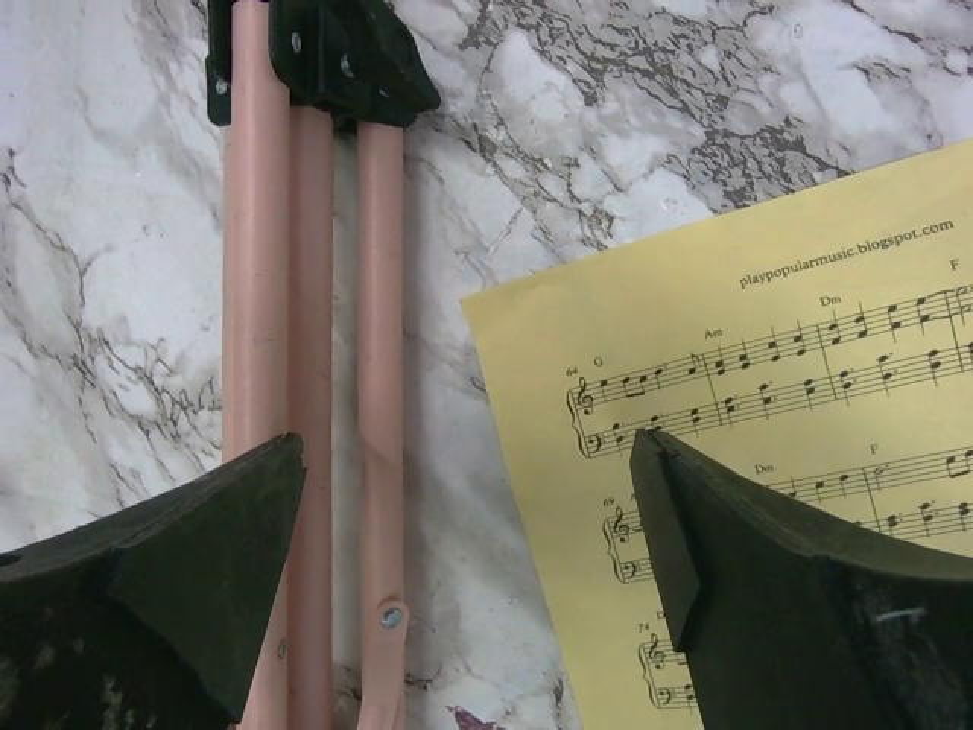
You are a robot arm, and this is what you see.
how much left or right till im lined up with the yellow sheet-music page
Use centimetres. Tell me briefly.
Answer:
Something like 8.9cm right.
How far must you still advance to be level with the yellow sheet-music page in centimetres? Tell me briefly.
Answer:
Around 3.2cm to go.
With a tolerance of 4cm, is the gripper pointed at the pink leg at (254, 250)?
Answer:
No.
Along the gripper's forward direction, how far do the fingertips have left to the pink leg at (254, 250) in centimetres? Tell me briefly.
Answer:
3.3cm in the pointing direction.
